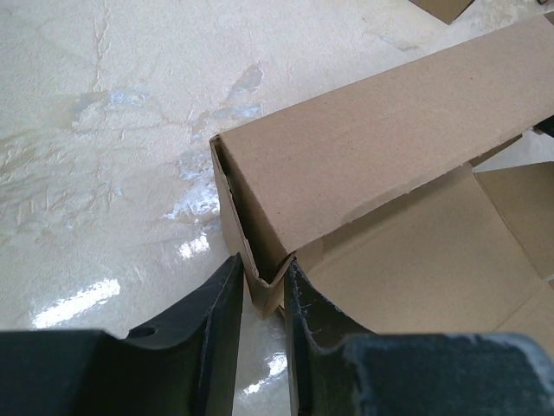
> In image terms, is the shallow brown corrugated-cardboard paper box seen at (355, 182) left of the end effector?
no
